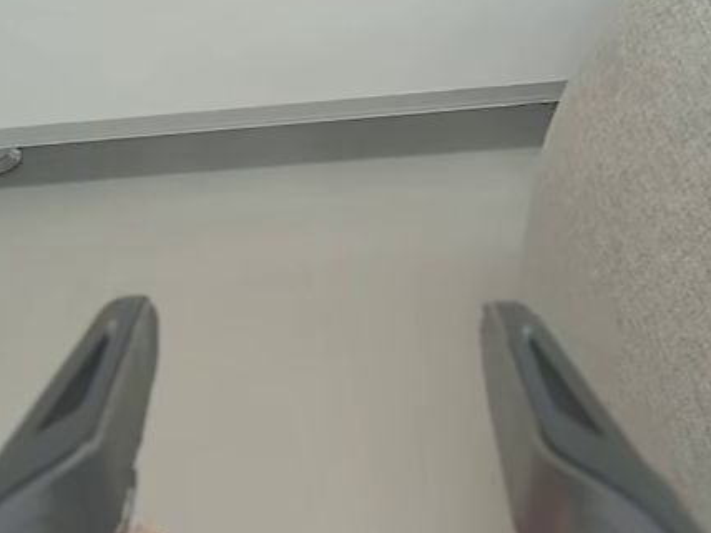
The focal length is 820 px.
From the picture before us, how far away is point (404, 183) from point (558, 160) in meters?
0.39

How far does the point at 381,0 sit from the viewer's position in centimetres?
63.9

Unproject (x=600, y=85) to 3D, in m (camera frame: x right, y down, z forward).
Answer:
(0.096, -0.071, 0.333)

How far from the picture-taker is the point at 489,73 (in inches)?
27.03

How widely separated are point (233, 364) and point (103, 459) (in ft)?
1.79

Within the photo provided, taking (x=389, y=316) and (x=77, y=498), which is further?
(x=389, y=316)

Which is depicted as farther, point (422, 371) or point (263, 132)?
point (263, 132)

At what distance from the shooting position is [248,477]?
555 millimetres

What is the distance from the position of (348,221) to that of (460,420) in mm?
225

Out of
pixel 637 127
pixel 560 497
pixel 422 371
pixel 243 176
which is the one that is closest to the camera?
pixel 560 497

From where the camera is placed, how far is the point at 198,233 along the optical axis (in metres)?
0.73

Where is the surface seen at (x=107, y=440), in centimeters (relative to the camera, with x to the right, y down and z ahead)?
(-2.7, 1.9, 8.6)

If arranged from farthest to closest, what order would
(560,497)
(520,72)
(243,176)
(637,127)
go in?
(243,176), (520,72), (637,127), (560,497)

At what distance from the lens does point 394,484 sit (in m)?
0.55

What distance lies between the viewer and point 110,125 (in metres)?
0.71

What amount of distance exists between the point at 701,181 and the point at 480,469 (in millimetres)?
333

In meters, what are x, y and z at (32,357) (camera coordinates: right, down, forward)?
(-0.262, 0.073, 0.643)

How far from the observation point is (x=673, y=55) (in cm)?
29.2

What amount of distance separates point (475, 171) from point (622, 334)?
489 mm

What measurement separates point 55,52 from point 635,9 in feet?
1.60

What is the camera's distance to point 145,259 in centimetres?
71.2

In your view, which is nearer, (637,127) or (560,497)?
(560,497)

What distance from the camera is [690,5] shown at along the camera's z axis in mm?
301
